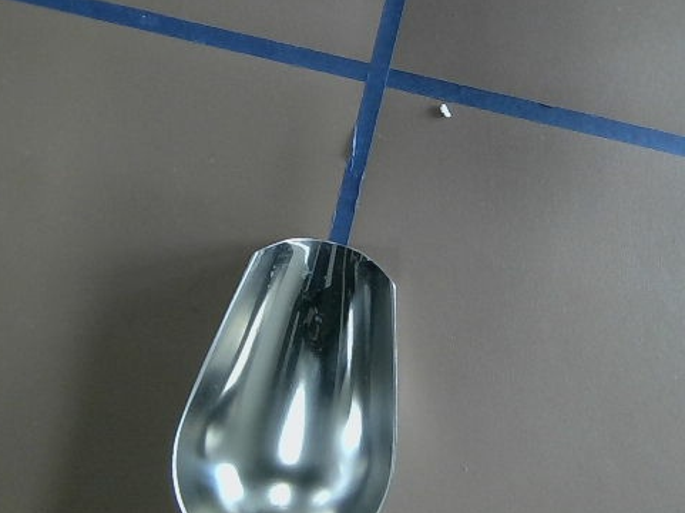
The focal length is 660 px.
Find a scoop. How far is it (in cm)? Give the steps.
Position in the image: (286, 436)
Edges: (188, 401), (395, 401)
Span in pixels = 395 - 188 = 207 px
Physical span ~ 9.6 cm
Depth = focal length * physical span / span in pixels = 660 * 9.6 / 207 = 30.6 cm
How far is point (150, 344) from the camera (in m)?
0.329
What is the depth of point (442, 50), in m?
0.338
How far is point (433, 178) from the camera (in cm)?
33.6
